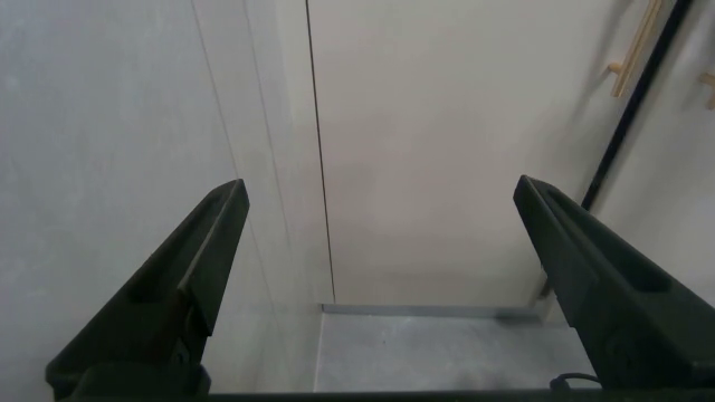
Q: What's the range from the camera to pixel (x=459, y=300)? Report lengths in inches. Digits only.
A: 27
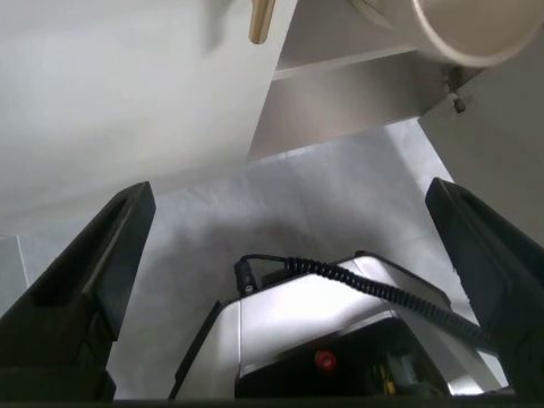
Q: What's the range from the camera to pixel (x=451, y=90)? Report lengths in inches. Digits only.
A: 24
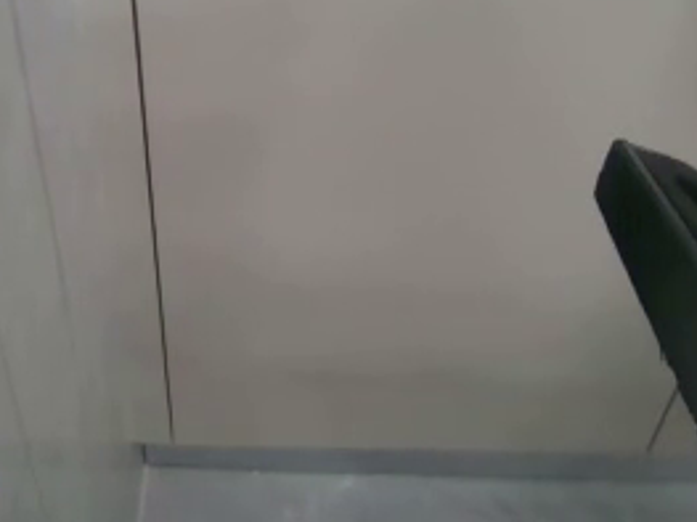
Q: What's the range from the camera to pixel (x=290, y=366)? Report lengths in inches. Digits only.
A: 25
